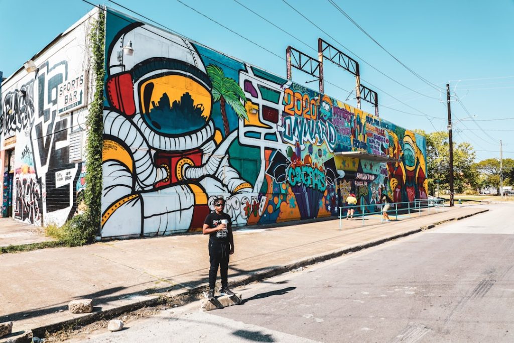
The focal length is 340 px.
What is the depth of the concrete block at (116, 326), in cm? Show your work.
Endpoints: (107, 325), (123, 325)
Actual span ≈ 20.1 cm
Apparent span = 123 - 107 = 16 px
Depth = focal length × actual span / apparent span = 340 × 20.1 / 16 = 427.1 cm
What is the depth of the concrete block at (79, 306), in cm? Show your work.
Endpoints: (68, 307), (93, 305)
Actual span ≈ 33.4 cm
Apparent span = √((93 - 68)² + (307 - 305)²) = 25 px
Depth = focal length × actual span / apparent span = 340 × 33.4 / 25 = 454.2 cm
